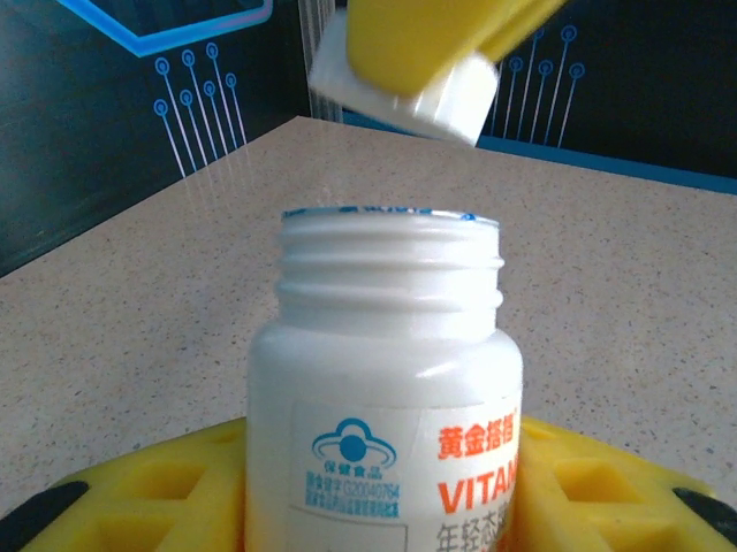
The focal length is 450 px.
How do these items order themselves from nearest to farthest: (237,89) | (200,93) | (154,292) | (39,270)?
1. (154,292)
2. (39,270)
3. (200,93)
4. (237,89)

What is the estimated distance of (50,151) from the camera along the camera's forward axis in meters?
0.41

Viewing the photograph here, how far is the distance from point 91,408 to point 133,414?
0.03 m

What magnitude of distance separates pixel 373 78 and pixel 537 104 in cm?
56.7

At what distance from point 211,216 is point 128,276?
10.9 centimetres

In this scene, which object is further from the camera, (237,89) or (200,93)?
(237,89)

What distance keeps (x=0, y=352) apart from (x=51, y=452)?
118 mm

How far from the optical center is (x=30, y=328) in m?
0.35

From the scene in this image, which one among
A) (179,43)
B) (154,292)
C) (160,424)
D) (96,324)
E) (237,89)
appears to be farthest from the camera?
(237,89)

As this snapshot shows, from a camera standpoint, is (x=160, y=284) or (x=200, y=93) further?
(x=200, y=93)

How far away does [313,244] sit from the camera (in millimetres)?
57

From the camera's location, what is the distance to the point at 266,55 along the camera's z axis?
0.61 metres

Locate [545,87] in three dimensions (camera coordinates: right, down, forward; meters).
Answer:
(0.222, -0.236, 0.560)

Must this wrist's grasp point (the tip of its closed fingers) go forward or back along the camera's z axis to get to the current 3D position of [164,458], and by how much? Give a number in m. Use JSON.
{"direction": "back", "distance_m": 0.023}

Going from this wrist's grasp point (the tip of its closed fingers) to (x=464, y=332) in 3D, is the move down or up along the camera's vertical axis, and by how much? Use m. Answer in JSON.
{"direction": "up", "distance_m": 0.027}

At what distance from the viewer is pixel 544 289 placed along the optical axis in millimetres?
364

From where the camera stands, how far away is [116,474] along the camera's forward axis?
0.07 m

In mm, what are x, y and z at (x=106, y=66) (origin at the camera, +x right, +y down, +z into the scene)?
(-257, -205, 435)

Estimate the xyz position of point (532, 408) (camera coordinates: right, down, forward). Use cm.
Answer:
(10.2, 8.3, 27.8)

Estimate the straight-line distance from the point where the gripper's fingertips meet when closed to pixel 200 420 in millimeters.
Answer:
224

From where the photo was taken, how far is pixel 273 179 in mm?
534

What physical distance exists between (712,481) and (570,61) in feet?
1.54

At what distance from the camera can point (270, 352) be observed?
5.8cm

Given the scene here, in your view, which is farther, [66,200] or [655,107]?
[655,107]

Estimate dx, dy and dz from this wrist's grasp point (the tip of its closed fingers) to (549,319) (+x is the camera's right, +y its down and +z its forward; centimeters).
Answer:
(13.6, -0.1, 24.4)

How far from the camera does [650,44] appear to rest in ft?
1.58

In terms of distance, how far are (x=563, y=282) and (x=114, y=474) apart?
36.4cm
